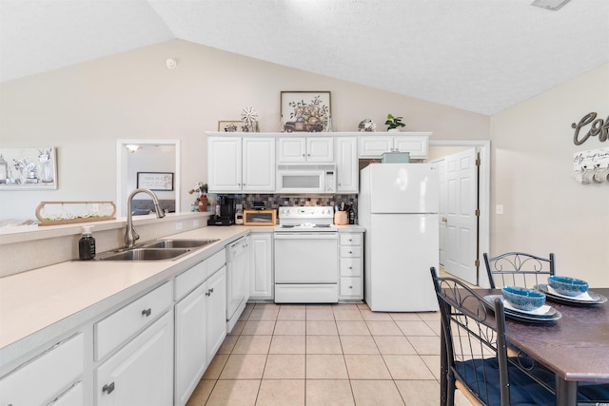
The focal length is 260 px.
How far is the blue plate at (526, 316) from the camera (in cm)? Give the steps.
Edges: (483, 298), (561, 315)
Real span: about 30.6 cm
Span in pixels = sqrt((561 - 483)^2 + (315 - 298)^2) = 80 px
Depth = focal length * real span / span in pixels = 260 * 30.6 / 80 = 99.5 cm
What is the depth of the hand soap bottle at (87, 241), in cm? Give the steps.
Edges: (87, 225), (86, 260)
Real span: about 19.5 cm
Span in pixels = sqrt((87 - 86)^2 + (260 - 225)^2) = 35 px
Depth = focal length * real span / span in pixels = 260 * 19.5 / 35 = 144.9 cm
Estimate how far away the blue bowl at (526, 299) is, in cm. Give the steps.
Edges: (501, 293), (545, 302)
Real span: about 17.6 cm
Span in pixels = sqrt((545 - 501)^2 + (302 - 293)^2) = 45 px
Depth = focal length * real span / span in pixels = 260 * 17.6 / 45 = 101.7 cm
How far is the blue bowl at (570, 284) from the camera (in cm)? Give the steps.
Edges: (548, 283), (588, 289)
Real span: about 18.9 cm
Span in pixels = sqrt((588 - 548)^2 + (289 - 283)^2) = 40 px
Depth = focal length * real span / span in pixels = 260 * 18.9 / 40 = 122.8 cm
